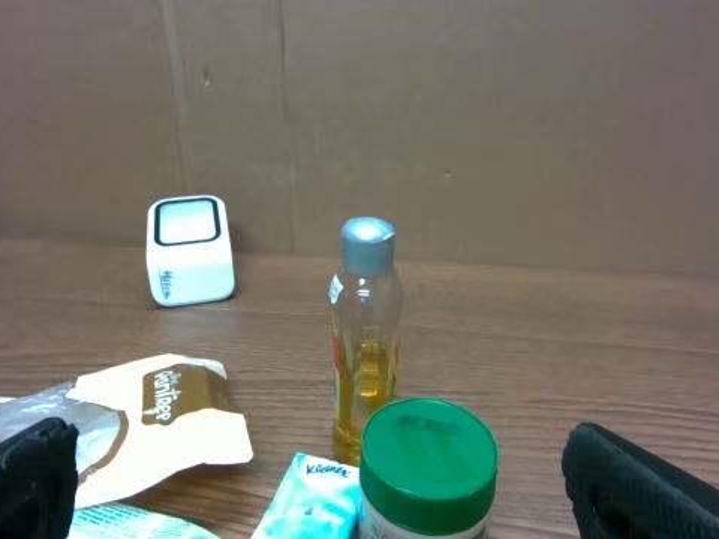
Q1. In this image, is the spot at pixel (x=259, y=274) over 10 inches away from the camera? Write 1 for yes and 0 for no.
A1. 1

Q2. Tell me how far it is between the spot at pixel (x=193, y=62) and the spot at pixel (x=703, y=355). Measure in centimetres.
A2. roughly 61.5 centimetres

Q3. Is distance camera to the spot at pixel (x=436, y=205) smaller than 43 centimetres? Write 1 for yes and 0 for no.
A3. 0

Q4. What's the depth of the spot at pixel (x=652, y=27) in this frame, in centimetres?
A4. roughly 49.2 centimetres

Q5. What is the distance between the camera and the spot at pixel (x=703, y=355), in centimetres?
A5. roughly 45.0 centimetres

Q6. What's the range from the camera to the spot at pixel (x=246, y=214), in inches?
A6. roughly 25.3 inches

